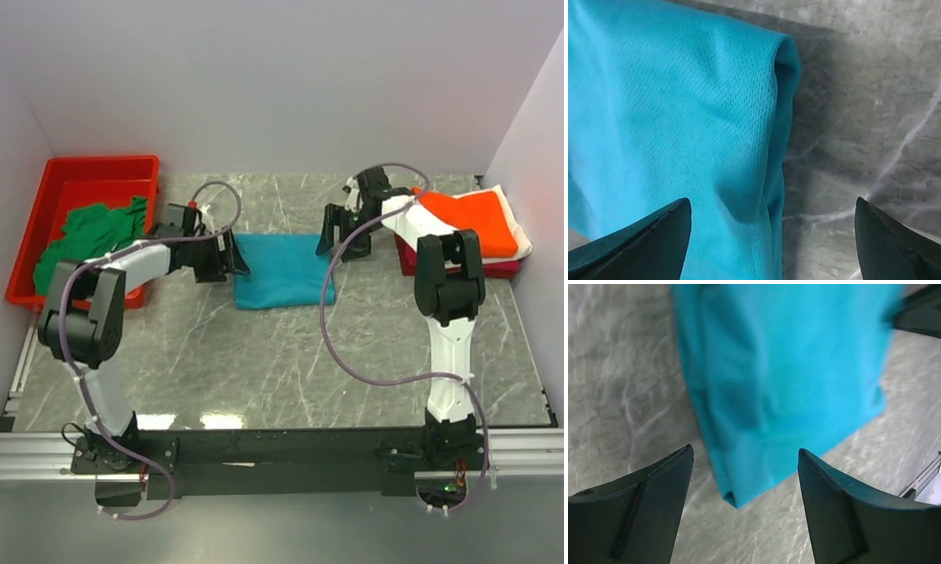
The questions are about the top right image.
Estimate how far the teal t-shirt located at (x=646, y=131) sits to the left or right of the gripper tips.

2 inches to the left

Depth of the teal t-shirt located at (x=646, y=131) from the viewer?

6 inches

